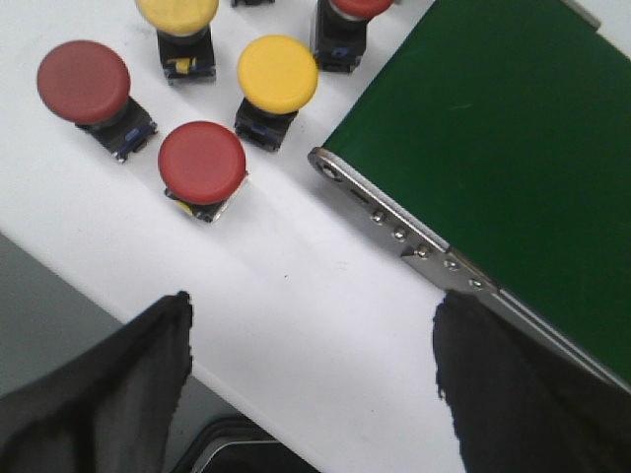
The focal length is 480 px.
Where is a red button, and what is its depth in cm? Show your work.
Pixel: (84, 84)
Endpoints: (65, 119), (102, 46)
Size in the image = sqrt((102 - 65)^2 + (119 - 46)^2) = 82 px
Physical size: about 3.6 cm
Distance = focal length * physical size / size in the image = 480 * 3.6 / 82 = 21.1 cm
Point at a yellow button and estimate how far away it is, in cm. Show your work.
Pixel: (277, 71)
Endpoints: (238, 74), (317, 74)
Size in the image = 317 - 238 = 79 px
Physical size: about 3.8 cm
Distance = focal length * physical size / size in the image = 480 * 3.8 / 79 = 23.1 cm
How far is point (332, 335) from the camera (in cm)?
29.0
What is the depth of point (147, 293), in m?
0.276
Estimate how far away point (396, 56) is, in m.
0.250
